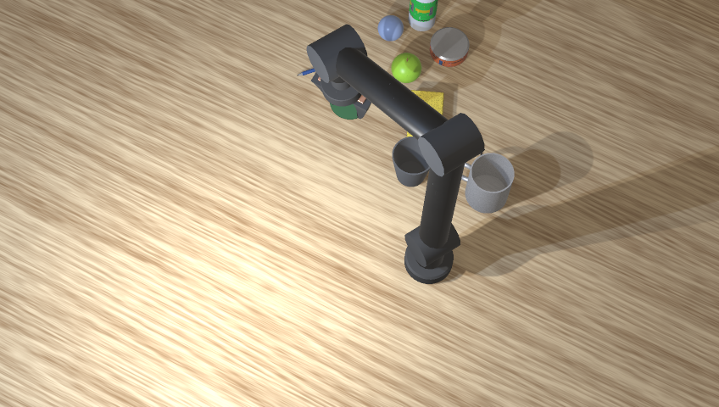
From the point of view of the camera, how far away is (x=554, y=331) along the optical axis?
251.2cm

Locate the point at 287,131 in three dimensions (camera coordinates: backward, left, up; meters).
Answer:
(-2.676, 0.155, 0.155)

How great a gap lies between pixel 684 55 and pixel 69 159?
1.356 metres

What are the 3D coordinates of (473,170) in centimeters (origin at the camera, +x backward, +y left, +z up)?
(-258.1, -23.5, 6.9)

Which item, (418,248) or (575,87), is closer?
(418,248)

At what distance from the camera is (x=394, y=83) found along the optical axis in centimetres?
212.6

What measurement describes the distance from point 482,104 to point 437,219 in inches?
20.00

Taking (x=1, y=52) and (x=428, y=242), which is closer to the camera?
(x=428, y=242)

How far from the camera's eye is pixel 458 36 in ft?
8.975

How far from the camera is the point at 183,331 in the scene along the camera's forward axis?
8.191 ft

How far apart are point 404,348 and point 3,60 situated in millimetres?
1078

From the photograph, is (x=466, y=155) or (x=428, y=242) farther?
(x=428, y=242)

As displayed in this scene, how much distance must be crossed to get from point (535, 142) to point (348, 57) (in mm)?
649

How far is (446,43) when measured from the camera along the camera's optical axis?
2.728 meters

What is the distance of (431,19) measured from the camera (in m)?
2.750

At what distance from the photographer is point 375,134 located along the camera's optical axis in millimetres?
2677

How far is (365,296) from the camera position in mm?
2533

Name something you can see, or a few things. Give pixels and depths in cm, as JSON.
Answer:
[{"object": "can", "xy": [449, 47], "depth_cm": 272.5}, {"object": "ball", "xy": [390, 28], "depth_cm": 272.1}]
